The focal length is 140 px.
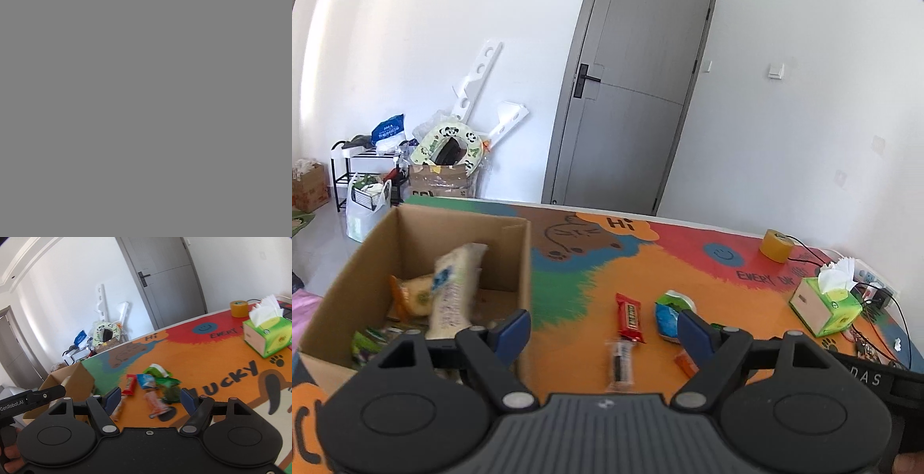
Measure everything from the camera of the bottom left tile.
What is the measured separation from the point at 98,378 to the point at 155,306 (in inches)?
63.68

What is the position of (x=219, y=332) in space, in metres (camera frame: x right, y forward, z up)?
(0.218, 0.389, 0.077)

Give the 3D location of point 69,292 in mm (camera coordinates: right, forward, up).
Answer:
(-1233, 1634, 986)

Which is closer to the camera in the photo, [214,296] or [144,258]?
[214,296]

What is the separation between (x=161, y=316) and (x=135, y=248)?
1079 millimetres

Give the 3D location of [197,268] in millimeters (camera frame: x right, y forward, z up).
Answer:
(620, 1426, 1171)

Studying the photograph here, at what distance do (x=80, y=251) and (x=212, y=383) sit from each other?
2219 mm

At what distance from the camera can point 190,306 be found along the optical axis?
1.830 m

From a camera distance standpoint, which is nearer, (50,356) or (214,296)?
(214,296)

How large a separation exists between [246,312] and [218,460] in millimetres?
539

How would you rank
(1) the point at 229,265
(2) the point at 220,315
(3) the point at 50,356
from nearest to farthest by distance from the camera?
(2) the point at 220,315 < (1) the point at 229,265 < (3) the point at 50,356

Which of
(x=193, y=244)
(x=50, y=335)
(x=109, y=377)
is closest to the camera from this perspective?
(x=109, y=377)

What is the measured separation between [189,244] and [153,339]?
1616 millimetres

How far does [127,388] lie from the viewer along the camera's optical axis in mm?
307

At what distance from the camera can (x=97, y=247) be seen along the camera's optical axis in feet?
4.350

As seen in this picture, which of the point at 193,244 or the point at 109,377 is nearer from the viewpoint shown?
the point at 109,377

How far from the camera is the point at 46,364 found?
2232mm

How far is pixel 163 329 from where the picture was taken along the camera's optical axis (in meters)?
0.582

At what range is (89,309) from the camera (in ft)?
5.901

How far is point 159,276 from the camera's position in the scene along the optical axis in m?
1.608

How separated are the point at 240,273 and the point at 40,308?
2.792 metres

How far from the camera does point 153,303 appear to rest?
180.1cm

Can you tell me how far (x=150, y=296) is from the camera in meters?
1.754
